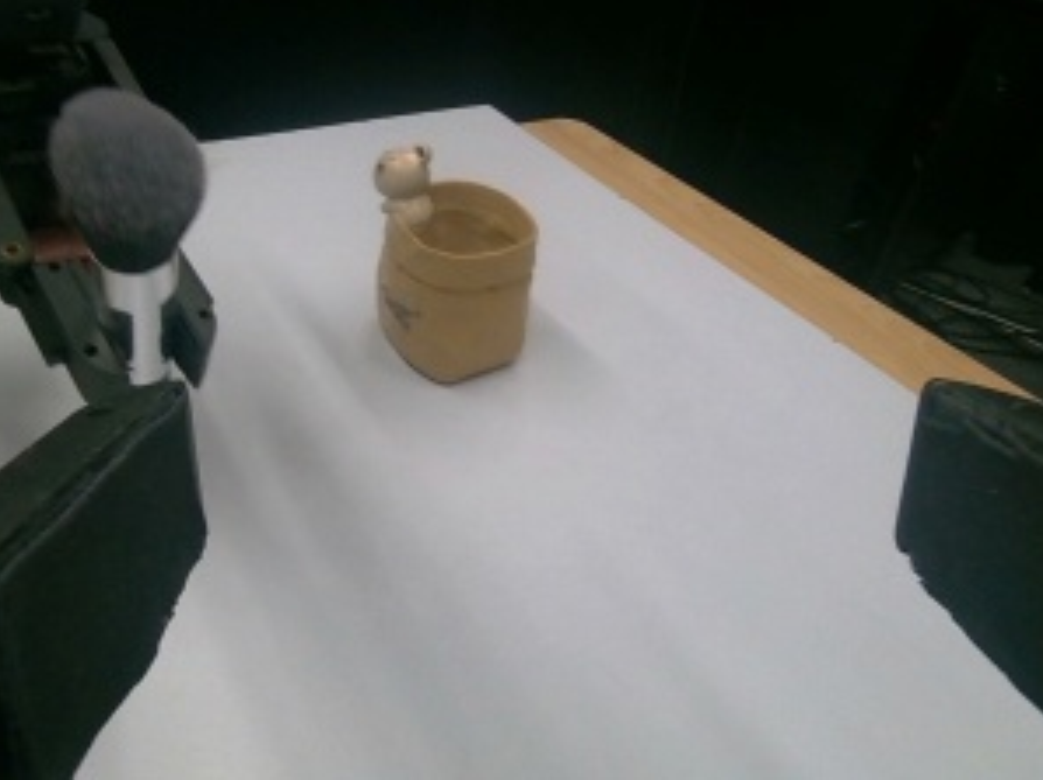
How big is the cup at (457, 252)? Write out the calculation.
True size ≈ 10.3 cm
Endpoints: (456, 182), (461, 378)
Size in the image = √((461 - 456)² + (378 - 182)²) = 196 px
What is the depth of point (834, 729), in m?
0.262
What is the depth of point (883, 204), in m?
1.498
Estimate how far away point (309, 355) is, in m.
0.396
